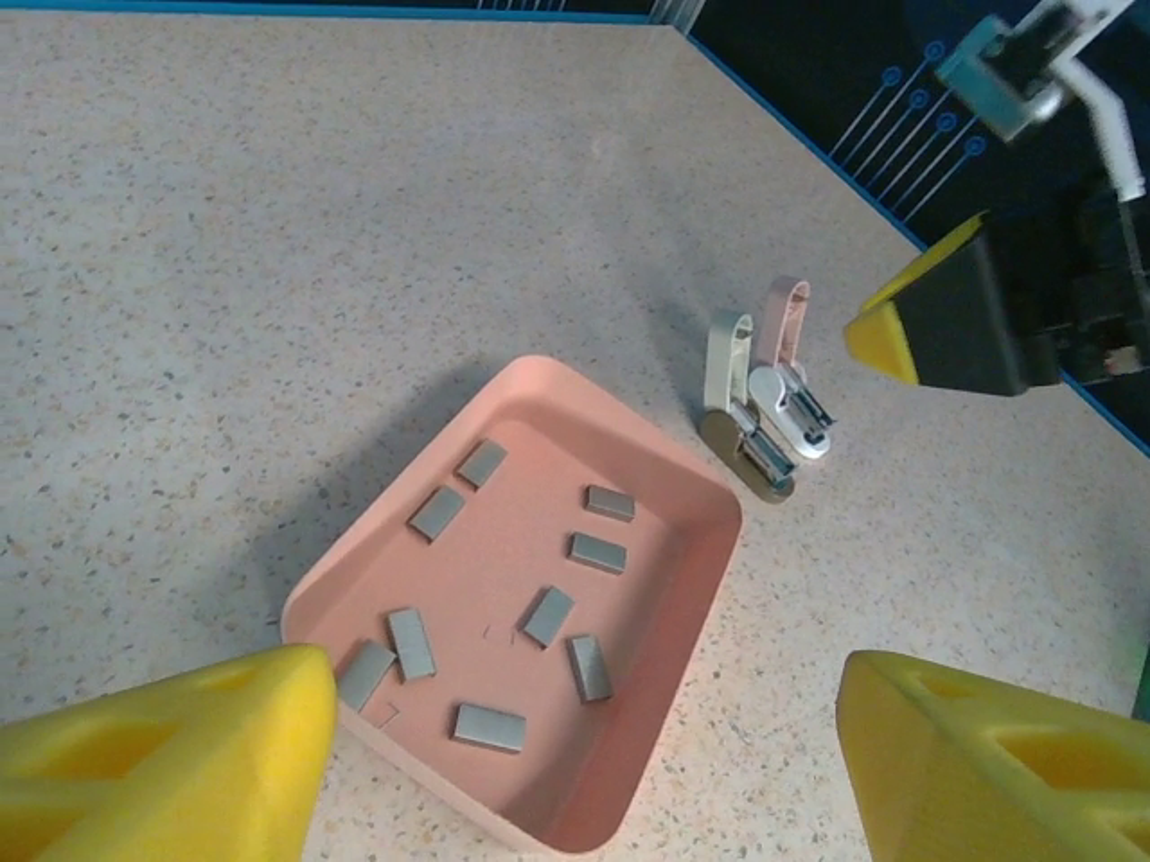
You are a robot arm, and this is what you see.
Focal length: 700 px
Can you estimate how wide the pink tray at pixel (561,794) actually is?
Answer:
It's about 136 mm across.
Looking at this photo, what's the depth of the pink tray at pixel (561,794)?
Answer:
That's 260 mm.
